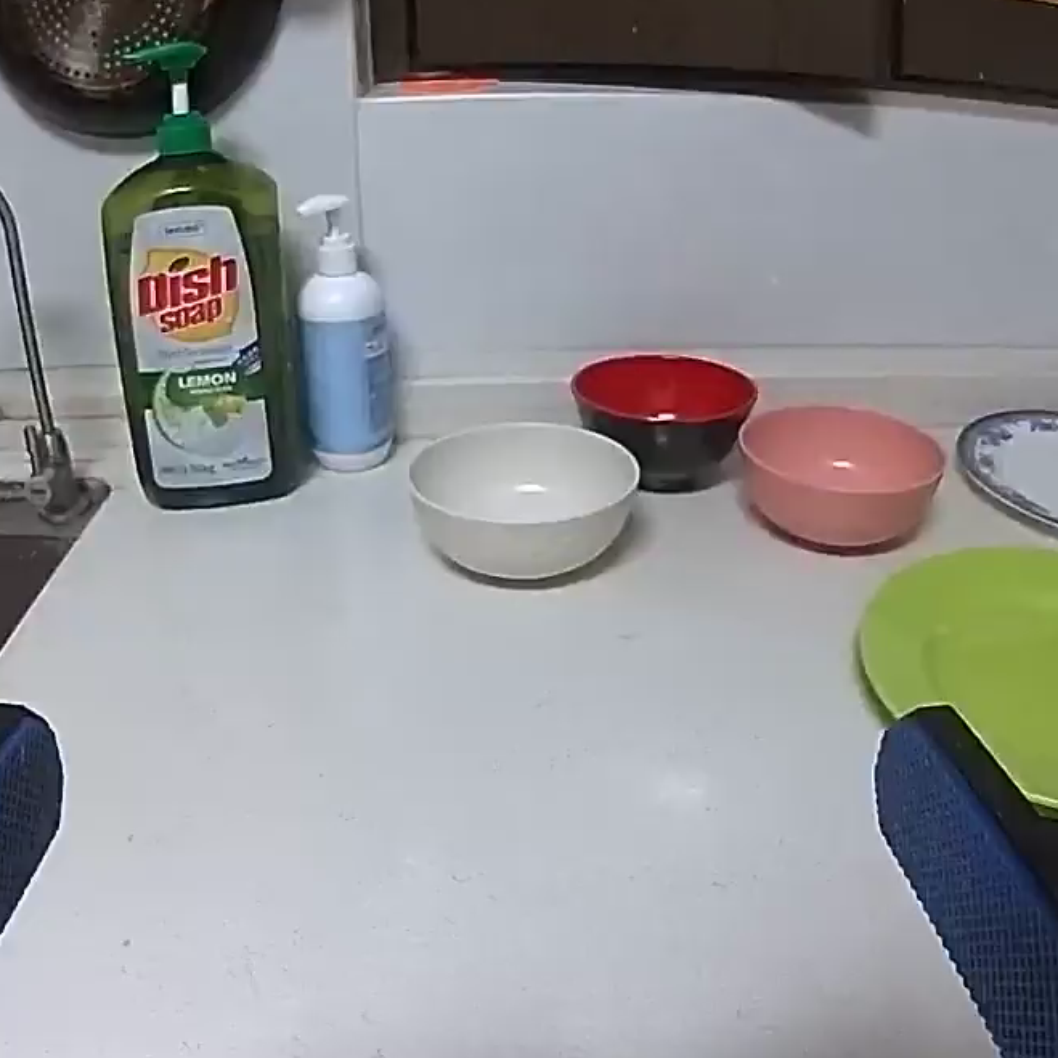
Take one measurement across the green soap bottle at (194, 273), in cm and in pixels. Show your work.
Real span ≈ 10.6 cm
Endpoints: (110, 282), (283, 264)
Apparent span = sqrt((283 - 110)^2 + (282 - 264)^2) = 174 px
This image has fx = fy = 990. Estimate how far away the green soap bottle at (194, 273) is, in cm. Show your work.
Distance = focal length * real span / apparent span = 990 * 10.6 / 174 = 60.3 cm
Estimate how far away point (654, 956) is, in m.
0.30
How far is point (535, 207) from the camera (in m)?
0.67
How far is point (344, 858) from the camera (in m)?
0.35
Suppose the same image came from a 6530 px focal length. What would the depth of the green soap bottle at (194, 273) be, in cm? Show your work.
Distance = focal length * real span / apparent span = 6530 * 10.6 / 174 = 397.8 cm
